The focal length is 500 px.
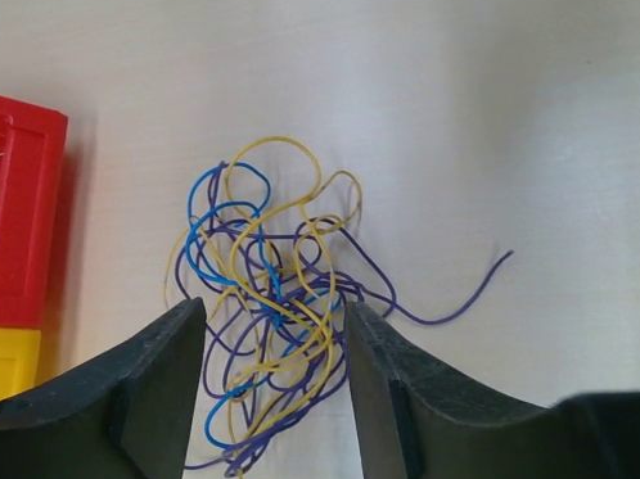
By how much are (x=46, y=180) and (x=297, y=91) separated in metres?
0.146

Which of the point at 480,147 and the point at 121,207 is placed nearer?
the point at 480,147

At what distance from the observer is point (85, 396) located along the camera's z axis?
7.7 centimetres

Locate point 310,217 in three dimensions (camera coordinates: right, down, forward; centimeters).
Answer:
(-0.5, -1.1, 26.3)

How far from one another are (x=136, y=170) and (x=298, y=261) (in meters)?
0.116

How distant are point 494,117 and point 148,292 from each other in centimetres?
20.4

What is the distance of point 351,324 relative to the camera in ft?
0.430

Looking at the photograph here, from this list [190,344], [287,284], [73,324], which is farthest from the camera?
[73,324]

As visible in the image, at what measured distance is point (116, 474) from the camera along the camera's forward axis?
74mm

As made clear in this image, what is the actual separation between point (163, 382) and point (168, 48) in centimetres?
25.1

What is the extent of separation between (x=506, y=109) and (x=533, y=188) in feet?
0.132

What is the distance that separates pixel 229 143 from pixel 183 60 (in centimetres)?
6.1

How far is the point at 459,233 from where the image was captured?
0.801 ft

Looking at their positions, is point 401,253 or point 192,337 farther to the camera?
point 401,253

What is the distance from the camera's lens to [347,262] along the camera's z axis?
0.255m

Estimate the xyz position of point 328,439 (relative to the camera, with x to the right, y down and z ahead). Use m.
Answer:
(0.004, 0.099, 0.246)

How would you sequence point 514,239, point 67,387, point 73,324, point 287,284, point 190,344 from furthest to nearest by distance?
1. point 73,324
2. point 287,284
3. point 514,239
4. point 190,344
5. point 67,387

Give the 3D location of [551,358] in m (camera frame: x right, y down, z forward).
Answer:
(0.104, 0.054, 0.228)

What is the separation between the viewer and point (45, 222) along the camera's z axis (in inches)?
10.57

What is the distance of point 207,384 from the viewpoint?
0.264 meters

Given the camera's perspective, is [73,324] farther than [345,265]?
Yes

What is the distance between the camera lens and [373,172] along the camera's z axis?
0.847 feet

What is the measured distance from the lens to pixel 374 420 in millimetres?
97
